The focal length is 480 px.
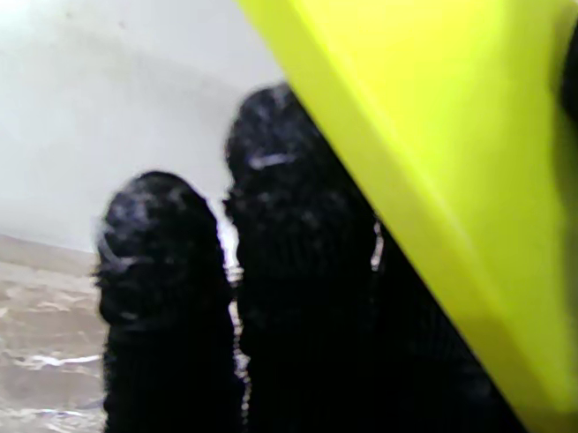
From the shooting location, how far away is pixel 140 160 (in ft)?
0.50

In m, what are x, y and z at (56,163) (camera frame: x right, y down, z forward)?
(-0.062, -0.014, 0.149)

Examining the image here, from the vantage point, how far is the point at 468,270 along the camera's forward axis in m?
0.06

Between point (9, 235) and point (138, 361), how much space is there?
0.10 m

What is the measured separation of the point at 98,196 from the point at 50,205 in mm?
13

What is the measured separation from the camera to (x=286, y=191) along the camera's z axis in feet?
0.25

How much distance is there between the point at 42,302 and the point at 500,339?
18.1cm

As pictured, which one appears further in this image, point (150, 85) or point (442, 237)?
point (150, 85)

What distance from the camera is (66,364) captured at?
0.23m

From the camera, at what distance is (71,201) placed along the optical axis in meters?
0.16

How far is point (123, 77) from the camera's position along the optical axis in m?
0.13

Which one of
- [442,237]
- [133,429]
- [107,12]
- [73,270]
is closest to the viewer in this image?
[442,237]

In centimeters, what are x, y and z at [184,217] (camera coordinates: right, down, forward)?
(-1.7, 0.0, 8.8)

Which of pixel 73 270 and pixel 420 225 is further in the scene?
pixel 73 270

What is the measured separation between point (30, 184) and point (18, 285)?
5.4 centimetres

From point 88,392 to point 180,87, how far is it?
18.9 centimetres

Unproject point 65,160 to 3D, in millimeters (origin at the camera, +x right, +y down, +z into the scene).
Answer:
(-59, -15, 148)

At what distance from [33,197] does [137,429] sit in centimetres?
9.3

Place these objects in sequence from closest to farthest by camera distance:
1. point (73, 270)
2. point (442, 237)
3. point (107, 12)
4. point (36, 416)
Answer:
1. point (442, 237)
2. point (107, 12)
3. point (73, 270)
4. point (36, 416)

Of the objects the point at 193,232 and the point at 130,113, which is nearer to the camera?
the point at 193,232

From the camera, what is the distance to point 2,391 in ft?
0.80

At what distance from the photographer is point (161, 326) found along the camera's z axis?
0.292ft

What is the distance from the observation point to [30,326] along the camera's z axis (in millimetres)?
208
